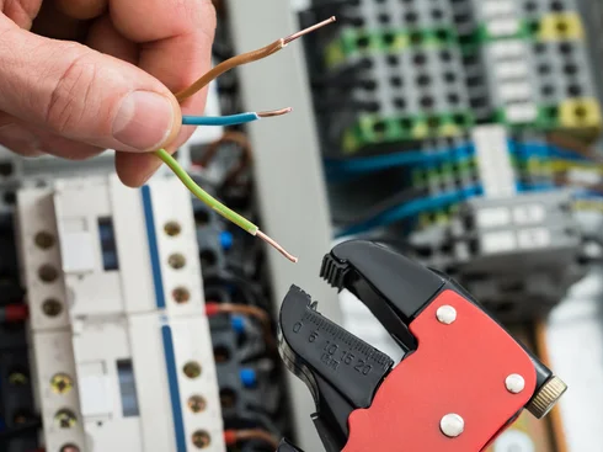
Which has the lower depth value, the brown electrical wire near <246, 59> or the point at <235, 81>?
The brown electrical wire near <246, 59>.
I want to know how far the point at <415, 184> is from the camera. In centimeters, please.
61.1 cm.
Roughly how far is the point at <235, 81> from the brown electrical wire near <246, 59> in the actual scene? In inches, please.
5.8 in.
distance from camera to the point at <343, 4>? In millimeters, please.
615 mm.
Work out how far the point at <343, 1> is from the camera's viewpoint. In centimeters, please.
61.4 cm.
